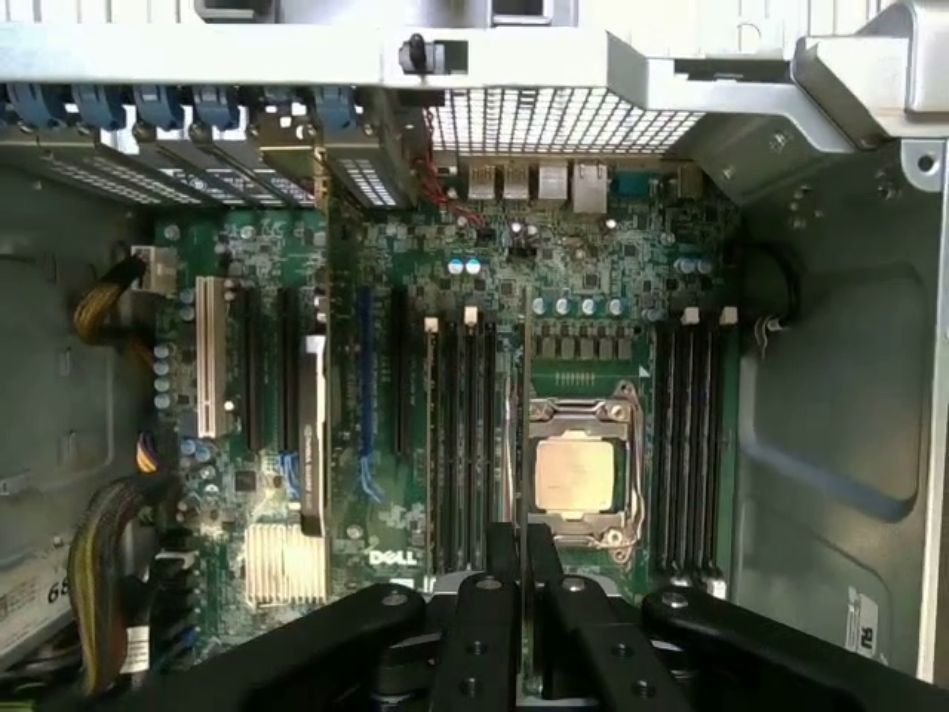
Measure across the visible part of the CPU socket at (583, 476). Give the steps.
Physical size ≈ 8.2 cm
Edge pixels: (582, 400), (584, 547)
Apparent size = √((584 - 582)² + (547 - 400)²) = 147 px
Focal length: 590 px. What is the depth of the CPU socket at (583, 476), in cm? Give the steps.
Distance = focal length × physical size / apparent size = 590 × 8.2 / 147 = 32.9 cm
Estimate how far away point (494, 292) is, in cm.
32.0
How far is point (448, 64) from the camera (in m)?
0.166
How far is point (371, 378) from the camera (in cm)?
32.3
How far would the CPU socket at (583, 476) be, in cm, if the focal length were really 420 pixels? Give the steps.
Distance = focal length × physical size / apparent size = 420 × 8.2 / 147 = 23.4 cm
